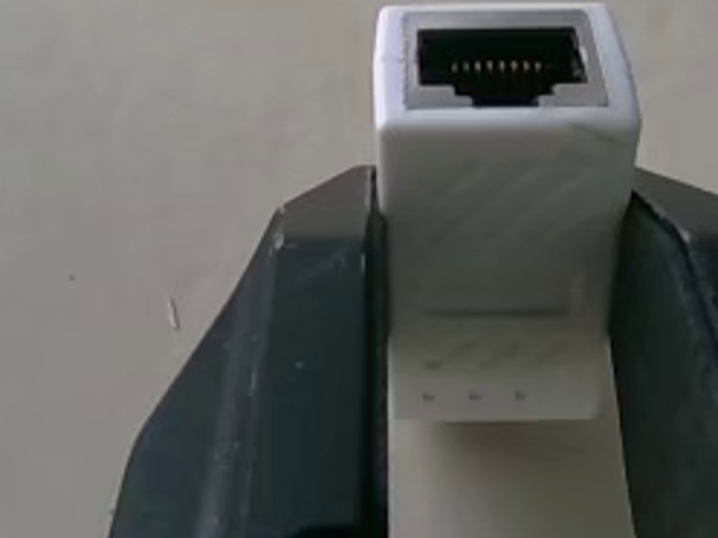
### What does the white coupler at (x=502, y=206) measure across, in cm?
Approx. 2 cm

